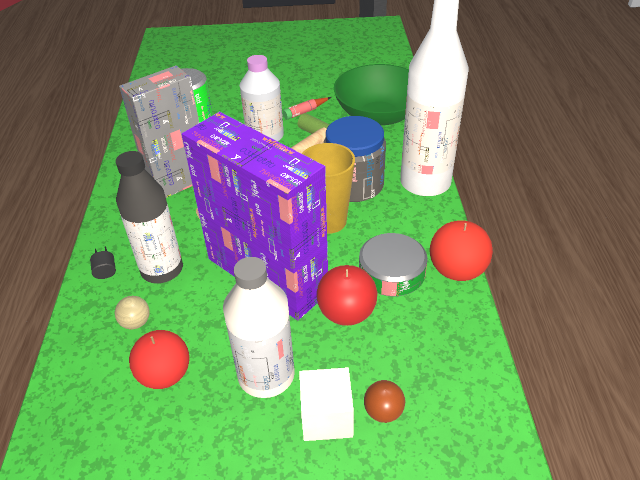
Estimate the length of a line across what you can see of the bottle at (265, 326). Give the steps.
Physical size ≈ 6.1 cm
Edges: (227, 330), (289, 324)
Size in pixels = √((289 - 227)² + (330 - 324)²) = 62 px
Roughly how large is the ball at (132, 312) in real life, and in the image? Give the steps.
Physical size ≈ 3.8 cm
Edges: (115, 312), (149, 312)
Size in pixels = 149 - 115 = 34 px
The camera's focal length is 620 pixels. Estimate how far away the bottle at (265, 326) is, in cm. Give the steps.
Distance from the camera = focal length · physical size / size in pixels = 620 · 6.1 / 62 = 61.0 cm
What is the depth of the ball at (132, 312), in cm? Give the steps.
Distance from the camera = focal length · physical size / size in pixels = 620 · 3.8 / 34 = 69.3 cm
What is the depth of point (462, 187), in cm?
218.8
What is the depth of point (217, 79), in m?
1.163
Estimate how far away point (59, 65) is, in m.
2.902
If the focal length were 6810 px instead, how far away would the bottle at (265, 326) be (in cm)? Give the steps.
Distance from the camera = focal length · physical size / size in pixels = 6810 · 6.1 / 62 = 670.0 cm
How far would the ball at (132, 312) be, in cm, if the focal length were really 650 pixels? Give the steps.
Distance from the camera = focal length · physical size / size in pixels = 650 · 3.8 / 34 = 72.6 cm
